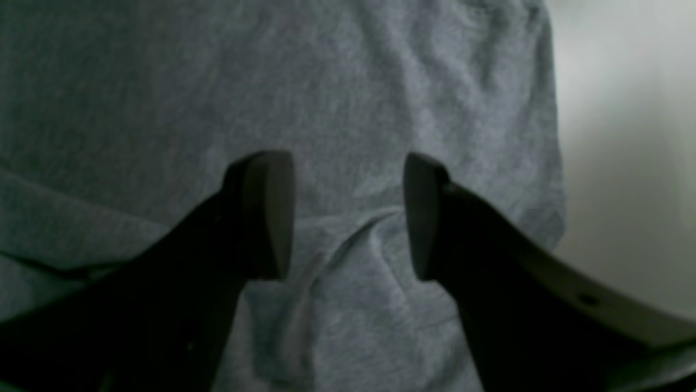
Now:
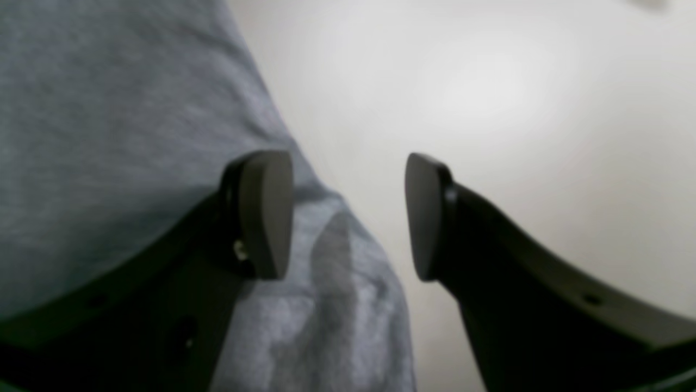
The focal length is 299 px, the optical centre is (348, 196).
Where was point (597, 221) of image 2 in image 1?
[678, 34]
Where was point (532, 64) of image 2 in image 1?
out of view
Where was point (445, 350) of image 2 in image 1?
[575, 102]
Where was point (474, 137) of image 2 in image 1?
out of view
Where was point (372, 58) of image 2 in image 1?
out of view
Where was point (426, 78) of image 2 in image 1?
out of view
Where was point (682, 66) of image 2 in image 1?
out of view
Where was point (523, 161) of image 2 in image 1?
out of view
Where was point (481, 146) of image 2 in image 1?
out of view
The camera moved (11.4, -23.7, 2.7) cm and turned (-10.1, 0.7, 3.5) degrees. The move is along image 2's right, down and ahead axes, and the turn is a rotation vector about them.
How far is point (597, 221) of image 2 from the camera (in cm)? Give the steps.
Same point in image 1: (678, 34)
Lens distortion: too large to triangulate
Estimated depth ≈ 21.9 cm
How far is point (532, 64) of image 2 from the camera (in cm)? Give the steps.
Same point in image 1: out of view, so can't triangulate
Estimated depth ≈ 21.3 cm
